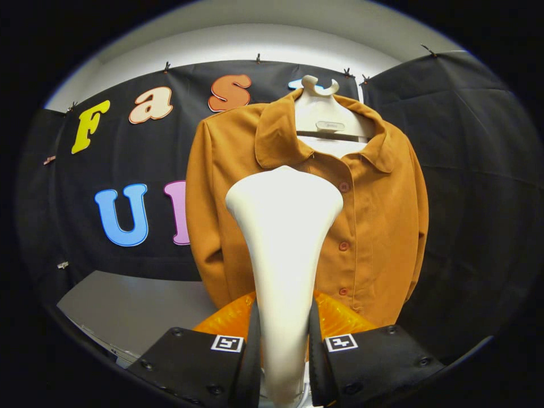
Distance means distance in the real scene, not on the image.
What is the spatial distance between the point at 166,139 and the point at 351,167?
0.772m

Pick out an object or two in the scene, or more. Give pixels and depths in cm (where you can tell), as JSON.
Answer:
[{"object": "white hanger", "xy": [324, 113]}, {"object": "mustard-brown buttoned shirt", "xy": [373, 226], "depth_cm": 26.0}, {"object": "garment steamer", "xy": [285, 226]}, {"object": "grey panel", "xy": [129, 306]}]

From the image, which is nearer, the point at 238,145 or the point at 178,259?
the point at 238,145

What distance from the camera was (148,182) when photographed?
2.210 feet

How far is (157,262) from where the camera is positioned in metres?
0.706

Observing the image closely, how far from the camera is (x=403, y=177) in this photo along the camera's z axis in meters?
0.264

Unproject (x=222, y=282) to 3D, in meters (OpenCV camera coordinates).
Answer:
(-0.072, 0.126, 0.234)

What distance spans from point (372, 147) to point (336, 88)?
15.0cm

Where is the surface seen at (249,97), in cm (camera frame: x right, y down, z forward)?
(-11.9, -59.4, 75.6)

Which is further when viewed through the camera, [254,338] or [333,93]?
[333,93]

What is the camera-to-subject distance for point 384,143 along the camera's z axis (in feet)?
0.819

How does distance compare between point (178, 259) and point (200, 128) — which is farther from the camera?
point (178, 259)

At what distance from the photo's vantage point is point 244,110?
0.814ft

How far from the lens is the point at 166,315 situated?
0.251 meters

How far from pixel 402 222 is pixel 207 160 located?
333 millimetres

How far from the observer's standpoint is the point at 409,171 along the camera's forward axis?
0.270 m

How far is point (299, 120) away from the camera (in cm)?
25.5

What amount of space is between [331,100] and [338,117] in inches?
1.79
